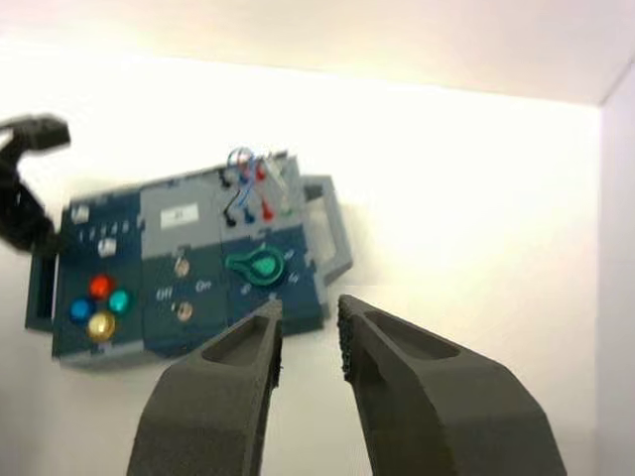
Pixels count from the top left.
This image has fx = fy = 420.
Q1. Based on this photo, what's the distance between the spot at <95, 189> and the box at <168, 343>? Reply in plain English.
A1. Roughly 34 cm in a straight line.

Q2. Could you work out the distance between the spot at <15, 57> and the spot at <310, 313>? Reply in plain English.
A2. Roughly 86 cm.

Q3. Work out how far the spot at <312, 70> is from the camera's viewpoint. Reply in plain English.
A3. Around 72 cm.

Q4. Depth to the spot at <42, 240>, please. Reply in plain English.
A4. 46 cm.

